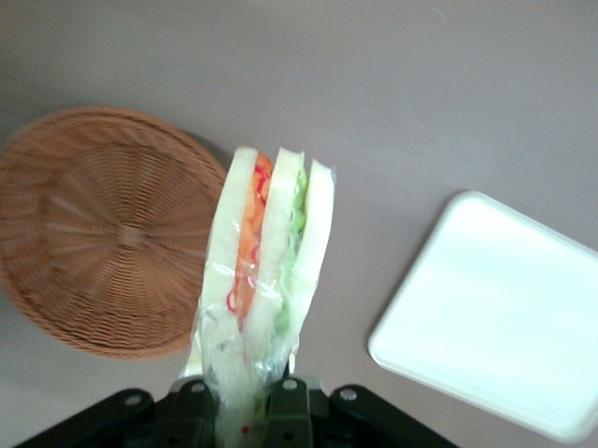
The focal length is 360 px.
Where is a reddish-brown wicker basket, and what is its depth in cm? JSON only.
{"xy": [104, 233], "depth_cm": 43.4}
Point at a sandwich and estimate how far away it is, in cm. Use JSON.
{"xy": [265, 271], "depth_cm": 12.4}
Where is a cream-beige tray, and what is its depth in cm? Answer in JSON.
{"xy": [495, 308], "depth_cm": 49.7}
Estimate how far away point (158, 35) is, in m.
0.395
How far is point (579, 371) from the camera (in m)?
0.527
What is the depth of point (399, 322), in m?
0.498
